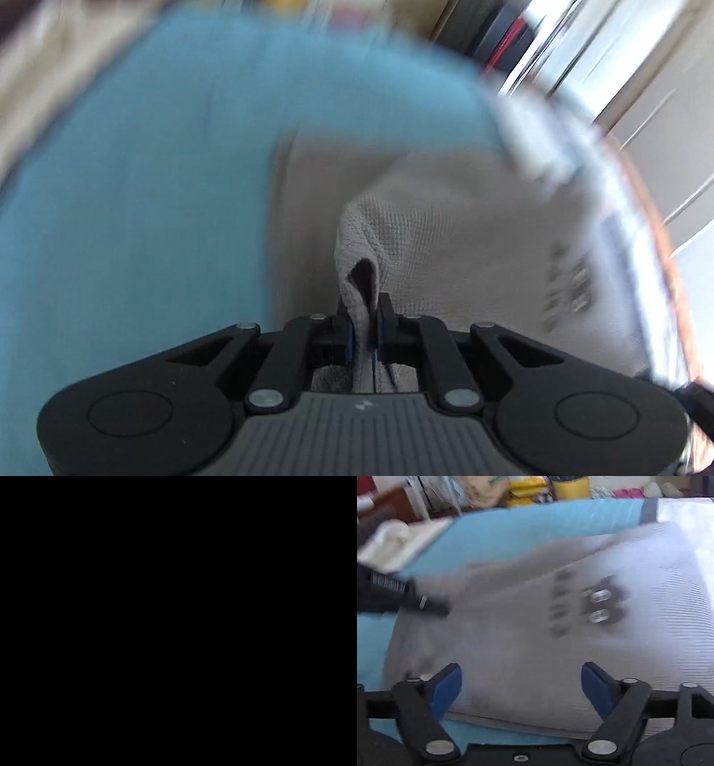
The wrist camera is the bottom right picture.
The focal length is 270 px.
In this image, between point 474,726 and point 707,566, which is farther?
point 707,566

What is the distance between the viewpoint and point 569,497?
1491 millimetres

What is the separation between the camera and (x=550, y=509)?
1.893 ft

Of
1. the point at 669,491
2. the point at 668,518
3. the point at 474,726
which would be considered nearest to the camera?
the point at 474,726

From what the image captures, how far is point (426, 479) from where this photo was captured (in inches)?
69.96

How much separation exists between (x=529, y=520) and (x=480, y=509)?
4.347 feet

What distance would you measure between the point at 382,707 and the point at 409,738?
0.091ft

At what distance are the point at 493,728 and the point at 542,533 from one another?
1.223 ft

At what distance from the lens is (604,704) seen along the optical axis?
101 mm

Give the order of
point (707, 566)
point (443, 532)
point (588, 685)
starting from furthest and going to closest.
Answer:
point (443, 532)
point (707, 566)
point (588, 685)

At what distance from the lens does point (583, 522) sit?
1.598ft

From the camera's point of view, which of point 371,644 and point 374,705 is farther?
point 371,644

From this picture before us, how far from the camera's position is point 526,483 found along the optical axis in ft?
5.90

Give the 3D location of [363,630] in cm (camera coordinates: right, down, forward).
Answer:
(-28.9, 2.0, 40.1)

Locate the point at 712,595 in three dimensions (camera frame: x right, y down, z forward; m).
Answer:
(0.206, -0.026, 0.271)

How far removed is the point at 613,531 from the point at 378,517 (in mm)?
550

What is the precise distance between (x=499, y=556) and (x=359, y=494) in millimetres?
1366

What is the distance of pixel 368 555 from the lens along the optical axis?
0.54 m

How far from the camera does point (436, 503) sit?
183.4 cm

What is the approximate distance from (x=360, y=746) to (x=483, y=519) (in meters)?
0.66

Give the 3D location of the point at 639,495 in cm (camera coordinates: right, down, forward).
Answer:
(70.1, -81.6, 159.6)

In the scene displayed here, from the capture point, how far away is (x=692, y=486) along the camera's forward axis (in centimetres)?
112.9

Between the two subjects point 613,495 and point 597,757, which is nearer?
point 597,757
